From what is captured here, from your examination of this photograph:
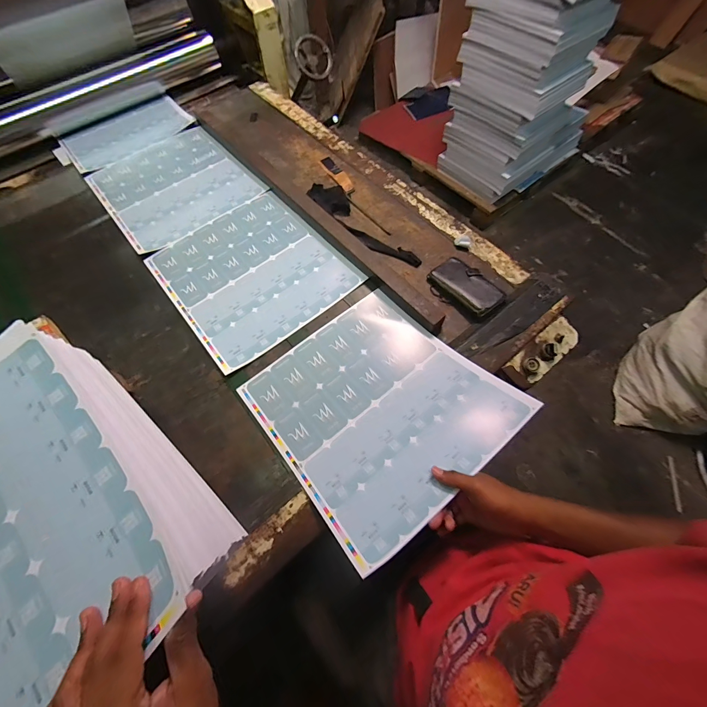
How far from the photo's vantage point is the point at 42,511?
0.996ft

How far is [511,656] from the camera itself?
0.295 m

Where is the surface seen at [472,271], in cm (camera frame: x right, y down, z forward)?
(25.4, -17.5, 70.1)

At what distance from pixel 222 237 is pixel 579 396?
4.768 feet

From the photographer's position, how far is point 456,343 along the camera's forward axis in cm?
63.6

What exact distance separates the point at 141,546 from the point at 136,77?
1421 millimetres

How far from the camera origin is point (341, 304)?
0.708 metres

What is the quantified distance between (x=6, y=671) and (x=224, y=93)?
1.447 meters

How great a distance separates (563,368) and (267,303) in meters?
1.307

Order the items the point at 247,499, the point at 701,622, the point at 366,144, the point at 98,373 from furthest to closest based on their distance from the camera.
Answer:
the point at 366,144 > the point at 247,499 > the point at 98,373 > the point at 701,622

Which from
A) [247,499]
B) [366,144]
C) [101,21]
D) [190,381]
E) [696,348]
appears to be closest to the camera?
[247,499]

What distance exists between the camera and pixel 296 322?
69.0cm

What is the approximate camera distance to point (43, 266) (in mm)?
795

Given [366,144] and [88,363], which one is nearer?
[88,363]

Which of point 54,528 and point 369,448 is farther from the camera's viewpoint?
point 369,448

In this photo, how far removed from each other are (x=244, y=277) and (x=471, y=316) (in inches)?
19.65

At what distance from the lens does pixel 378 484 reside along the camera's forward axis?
1.641 ft

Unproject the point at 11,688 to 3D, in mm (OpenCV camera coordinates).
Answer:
(-263, 258, 253)

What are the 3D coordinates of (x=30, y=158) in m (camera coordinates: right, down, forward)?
(-0.953, -0.576, 0.972)

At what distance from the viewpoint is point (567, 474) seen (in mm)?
1248

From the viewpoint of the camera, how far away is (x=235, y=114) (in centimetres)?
101.3

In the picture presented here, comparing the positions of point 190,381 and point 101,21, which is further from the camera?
point 101,21

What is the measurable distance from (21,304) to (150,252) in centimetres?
30.1
